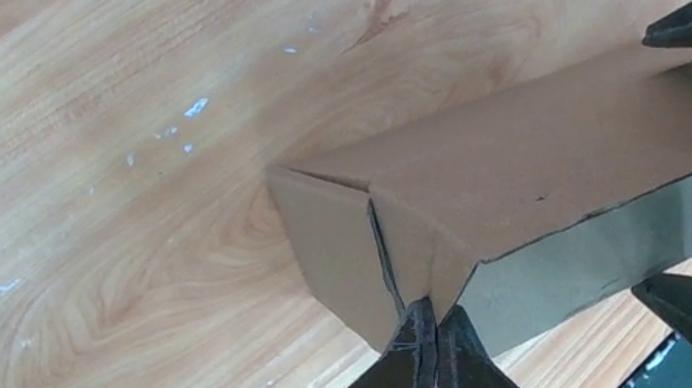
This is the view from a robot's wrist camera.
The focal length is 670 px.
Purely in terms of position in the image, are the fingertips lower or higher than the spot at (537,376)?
In the image, the fingertips appear higher than the spot at (537,376).
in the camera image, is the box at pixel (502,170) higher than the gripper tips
Yes.
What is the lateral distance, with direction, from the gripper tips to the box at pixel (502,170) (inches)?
0.6 inches right, approximately.
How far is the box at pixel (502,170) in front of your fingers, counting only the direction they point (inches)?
Around 1.4 inches forward.
